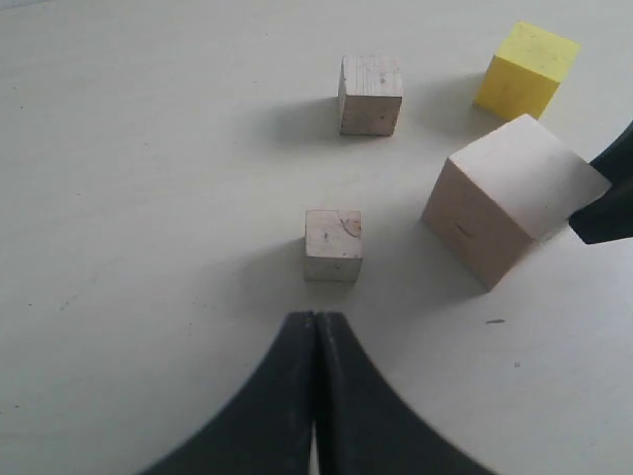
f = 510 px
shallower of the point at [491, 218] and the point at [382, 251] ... The point at [491, 218].
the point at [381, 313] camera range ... 372 mm.
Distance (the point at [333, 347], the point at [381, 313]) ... 280 mm.
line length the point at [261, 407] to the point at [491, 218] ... 285 mm.
